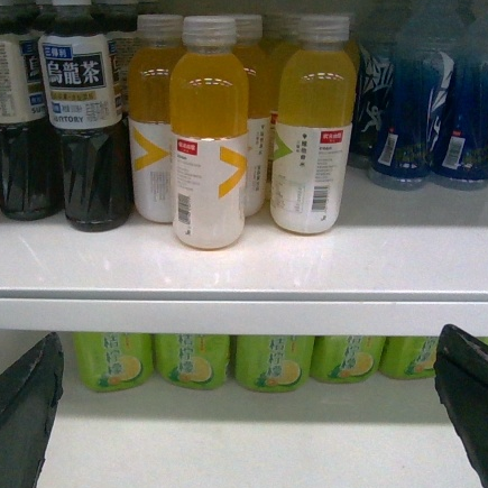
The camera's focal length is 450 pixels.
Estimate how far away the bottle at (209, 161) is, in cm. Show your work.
True size ≈ 17.9 cm
Endpoints: (209, 17), (209, 248)
Size in pixels = 248 - 17 = 231 px
Distance = focal length × true size / size in pixels = 450 × 17.9 / 231 = 34.9 cm
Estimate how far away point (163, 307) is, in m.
0.342
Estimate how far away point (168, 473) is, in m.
0.484
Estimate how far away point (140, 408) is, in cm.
55.8
